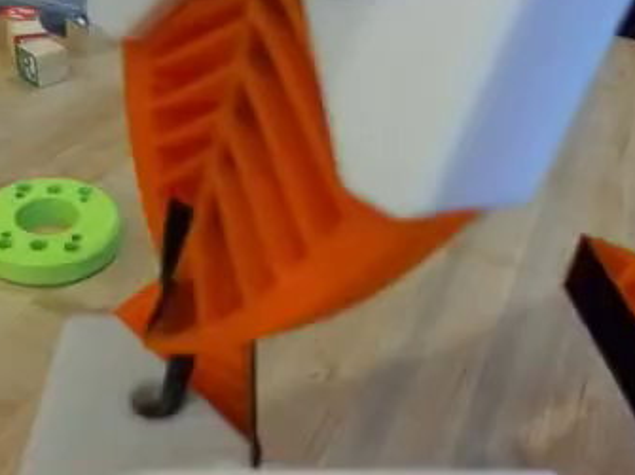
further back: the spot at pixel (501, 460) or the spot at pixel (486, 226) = spot at pixel (486, 226)
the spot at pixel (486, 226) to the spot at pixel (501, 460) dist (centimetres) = 20
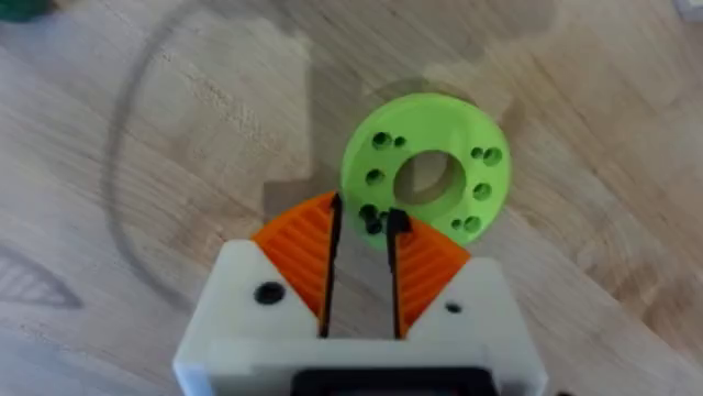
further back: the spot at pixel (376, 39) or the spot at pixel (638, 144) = spot at pixel (638, 144)
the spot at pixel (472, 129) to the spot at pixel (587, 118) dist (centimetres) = 8
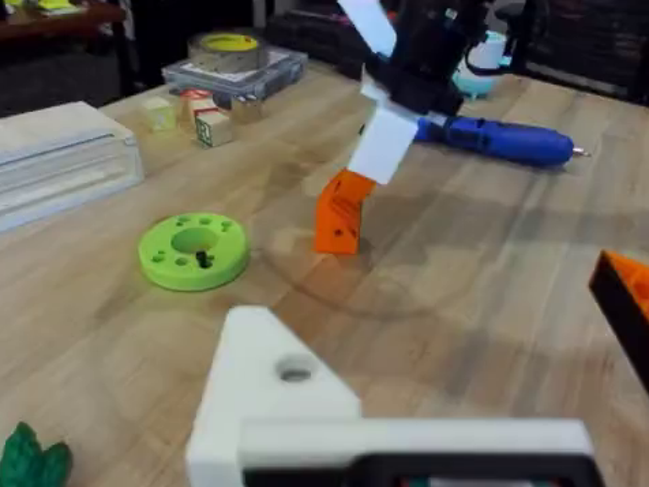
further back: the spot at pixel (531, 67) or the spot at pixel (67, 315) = spot at pixel (531, 67)
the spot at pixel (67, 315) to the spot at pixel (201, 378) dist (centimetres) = 12
